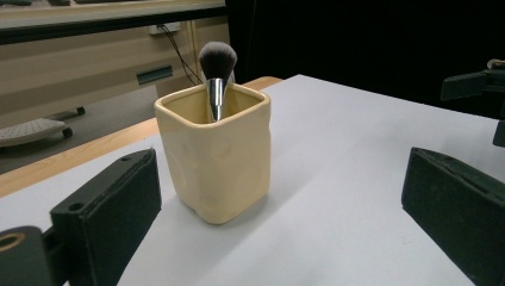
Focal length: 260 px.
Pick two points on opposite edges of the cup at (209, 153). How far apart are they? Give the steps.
Actual size ≈ 9.3 cm
Edge pixels: (166, 156), (269, 151)
Apparent size = √((269 - 166)² + (156 - 151)²) = 103 px
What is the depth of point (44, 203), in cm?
27.5
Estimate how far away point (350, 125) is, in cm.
40.3
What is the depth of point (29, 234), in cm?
5.6
